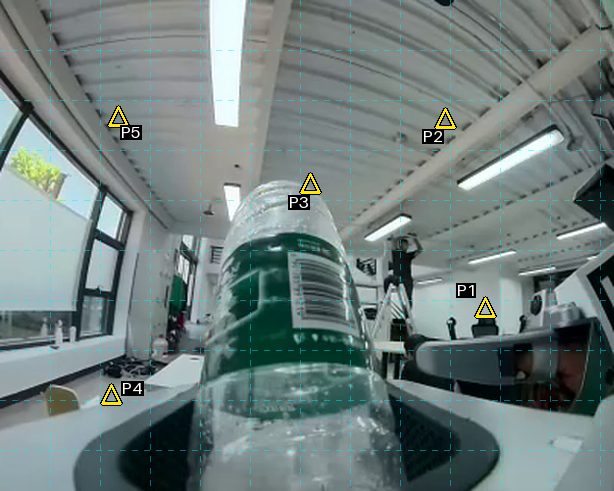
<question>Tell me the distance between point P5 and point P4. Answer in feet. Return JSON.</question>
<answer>{"result_ft": 9.6}</answer>
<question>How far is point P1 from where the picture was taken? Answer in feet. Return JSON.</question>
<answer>{"result_ft": 15.8}</answer>
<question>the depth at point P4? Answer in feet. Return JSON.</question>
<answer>{"result_ft": 5.2}</answer>
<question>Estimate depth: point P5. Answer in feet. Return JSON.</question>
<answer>{"result_ft": 6.0}</answer>
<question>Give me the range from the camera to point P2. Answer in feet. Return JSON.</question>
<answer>{"result_ft": 6.2}</answer>
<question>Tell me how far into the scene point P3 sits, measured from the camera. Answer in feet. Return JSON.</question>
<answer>{"result_ft": 10.6}</answer>
